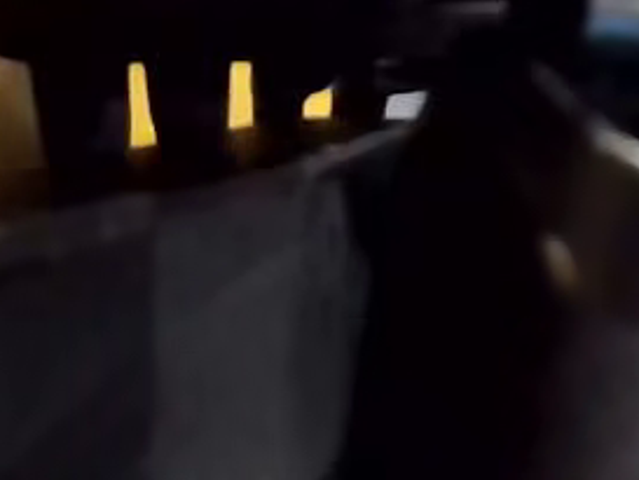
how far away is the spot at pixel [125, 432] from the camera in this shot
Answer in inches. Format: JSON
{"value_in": 2.7}
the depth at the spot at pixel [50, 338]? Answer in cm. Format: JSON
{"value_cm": 6.3}
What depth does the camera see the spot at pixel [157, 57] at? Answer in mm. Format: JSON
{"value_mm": 77}
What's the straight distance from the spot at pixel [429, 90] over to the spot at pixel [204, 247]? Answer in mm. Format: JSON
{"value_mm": 25}
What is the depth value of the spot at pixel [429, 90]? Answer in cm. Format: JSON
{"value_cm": 6.4}
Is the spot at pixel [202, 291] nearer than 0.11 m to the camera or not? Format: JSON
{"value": true}
